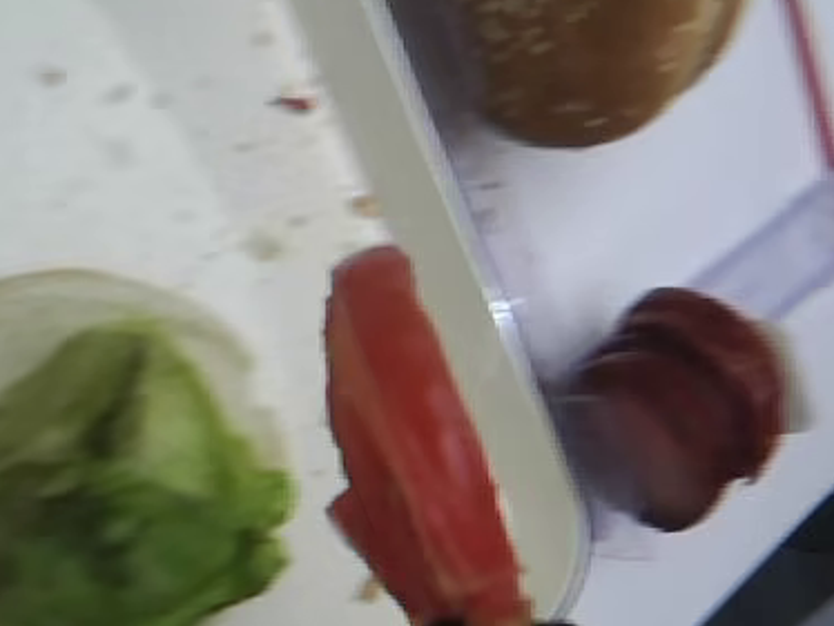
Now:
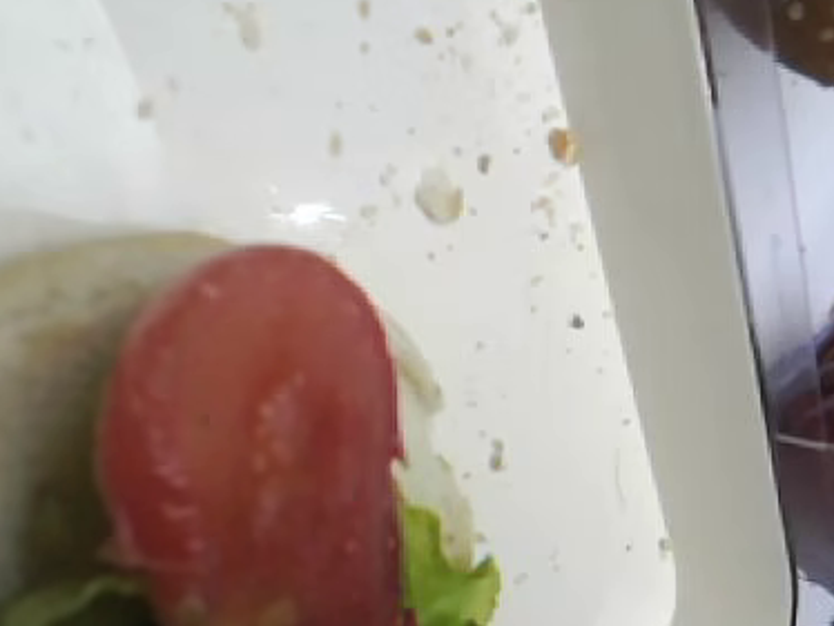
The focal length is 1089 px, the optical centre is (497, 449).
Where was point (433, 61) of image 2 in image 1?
[251, 162]
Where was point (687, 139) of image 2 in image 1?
[427, 192]
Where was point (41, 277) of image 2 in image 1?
out of view
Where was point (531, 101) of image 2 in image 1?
[332, 180]
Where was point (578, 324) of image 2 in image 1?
hidden
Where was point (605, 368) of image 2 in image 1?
hidden
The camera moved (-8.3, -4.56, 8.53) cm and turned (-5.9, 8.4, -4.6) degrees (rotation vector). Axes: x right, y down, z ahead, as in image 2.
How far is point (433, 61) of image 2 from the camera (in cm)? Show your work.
Same point in image 1: (251, 162)
Lens distortion: small
With the camera's turn undone = (251, 162) rotated by (5.9, -8.4, 4.6) degrees = (95, -5)
Shift in x = 95 − 433 = -338 px
Pixels from centre = 95 − 497 = -402 px
Depth = (focal length × move right − pixels from centre × move ahead) ÷ shift = (1089 × (-8.3) − (-402) × 8.53) ÷ (-338) = (-9038.7 − (-3429.06)) ÷ (-338) = -5609.64 ÷ (-338) = 16.6 cm
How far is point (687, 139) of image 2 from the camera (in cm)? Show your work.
Same point in image 1: (427, 192)
Lens distortion: small
With the camera's turn undone = (427, 192) rotated by (5.9, -8.4, 4.6) degrees = (286, 52)
Shift in x = 286 − 687 = -401 px
Pixels from centre = 286 − 497 = -211 px
Depth = (focal length × move right − pixels from centre × move ahead) ÷ shift = (1089 × (-8.3) − (-211) × 8.53) ÷ (-401) = (-9038.7 − (-1799.83)) ÷ (-401) = -7238.87 ÷ (-401) = 18.1 cm
